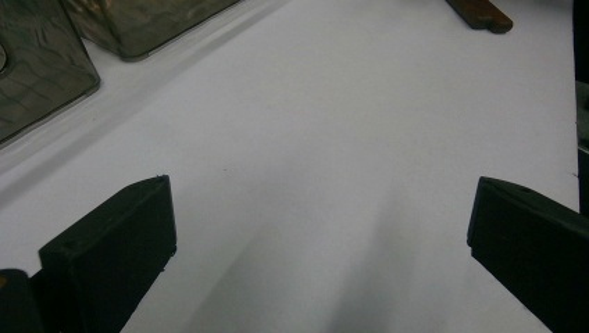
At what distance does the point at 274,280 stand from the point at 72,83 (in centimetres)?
15.0

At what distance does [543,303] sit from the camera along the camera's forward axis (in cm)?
6.4

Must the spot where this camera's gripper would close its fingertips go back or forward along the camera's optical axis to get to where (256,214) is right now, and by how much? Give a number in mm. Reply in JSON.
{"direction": "forward", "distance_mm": 25}

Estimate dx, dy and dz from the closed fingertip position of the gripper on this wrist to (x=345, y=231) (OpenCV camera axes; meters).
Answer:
(0.014, 0.022, 0.025)

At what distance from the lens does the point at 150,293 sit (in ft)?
0.376

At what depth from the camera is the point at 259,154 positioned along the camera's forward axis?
160 mm

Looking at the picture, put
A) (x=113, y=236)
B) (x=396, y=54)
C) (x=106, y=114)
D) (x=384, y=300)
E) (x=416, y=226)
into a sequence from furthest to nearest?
(x=396, y=54)
(x=106, y=114)
(x=416, y=226)
(x=384, y=300)
(x=113, y=236)

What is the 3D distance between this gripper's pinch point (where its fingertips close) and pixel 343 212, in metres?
0.036

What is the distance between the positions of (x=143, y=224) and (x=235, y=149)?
9.1 cm

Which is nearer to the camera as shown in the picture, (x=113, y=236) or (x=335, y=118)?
(x=113, y=236)

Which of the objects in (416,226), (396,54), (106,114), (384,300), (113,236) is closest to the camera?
(113,236)

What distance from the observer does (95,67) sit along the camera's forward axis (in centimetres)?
17.2

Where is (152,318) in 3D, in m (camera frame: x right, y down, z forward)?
(-0.052, 0.056, 0.110)

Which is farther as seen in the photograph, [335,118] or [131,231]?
[335,118]

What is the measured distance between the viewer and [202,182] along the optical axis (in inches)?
5.75

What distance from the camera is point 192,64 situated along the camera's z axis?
0.199 metres

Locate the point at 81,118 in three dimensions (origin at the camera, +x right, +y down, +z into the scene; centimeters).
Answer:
(-11.6, -2.6, 16.3)

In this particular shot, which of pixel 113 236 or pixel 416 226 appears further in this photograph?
pixel 416 226

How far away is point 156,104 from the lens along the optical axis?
6.87 inches

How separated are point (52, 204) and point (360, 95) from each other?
176mm

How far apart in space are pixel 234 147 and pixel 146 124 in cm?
5.1

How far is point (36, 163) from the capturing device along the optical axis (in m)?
0.144

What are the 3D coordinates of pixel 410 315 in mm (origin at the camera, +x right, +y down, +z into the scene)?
(46, 59, 119)

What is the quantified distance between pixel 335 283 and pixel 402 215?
4.8 centimetres

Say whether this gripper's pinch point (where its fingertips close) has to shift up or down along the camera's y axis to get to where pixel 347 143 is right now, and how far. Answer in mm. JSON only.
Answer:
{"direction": "up", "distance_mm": 20}

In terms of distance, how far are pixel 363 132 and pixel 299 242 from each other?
79mm

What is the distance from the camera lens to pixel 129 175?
145 millimetres
